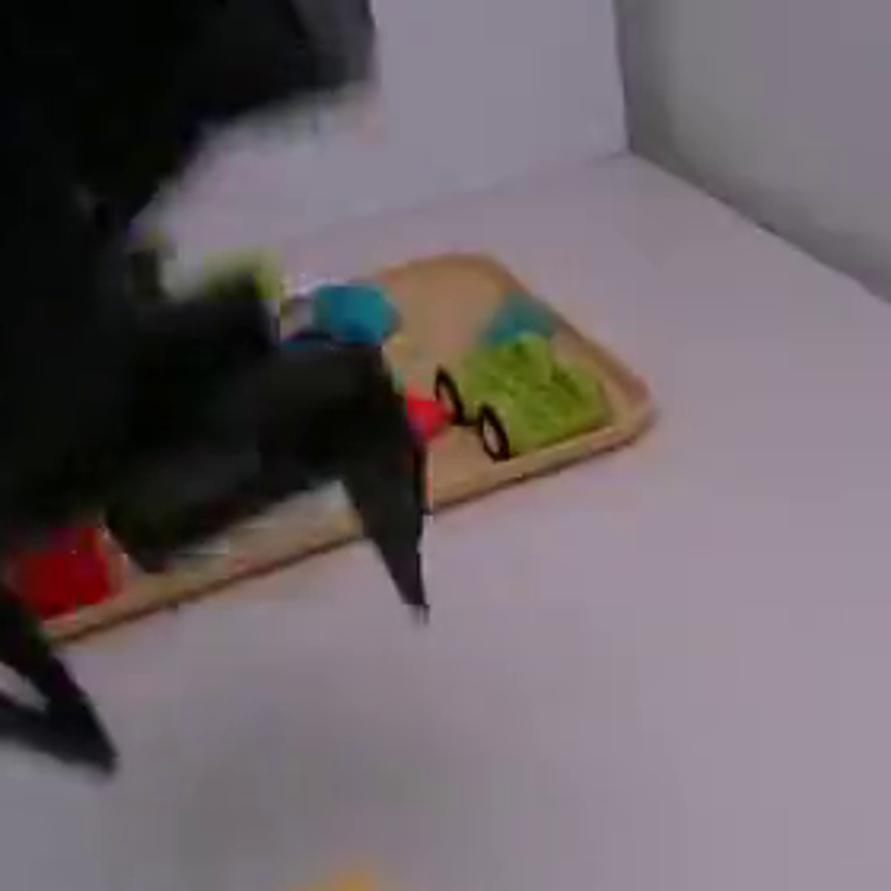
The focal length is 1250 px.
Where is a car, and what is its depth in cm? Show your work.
Position in the image: (517, 392)
Opposite edges: (455, 418), (587, 371)
Size in the image = sqrt((587 - 455)^2 + (418 - 371)^2) = 140 px
Physical size ≈ 7.1 cm
Depth = focal length * physical size / size in the image = 1250 * 7.1 / 140 = 63.4 cm
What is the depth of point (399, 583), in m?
0.327
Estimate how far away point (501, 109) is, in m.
0.921
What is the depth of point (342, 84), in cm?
20.8
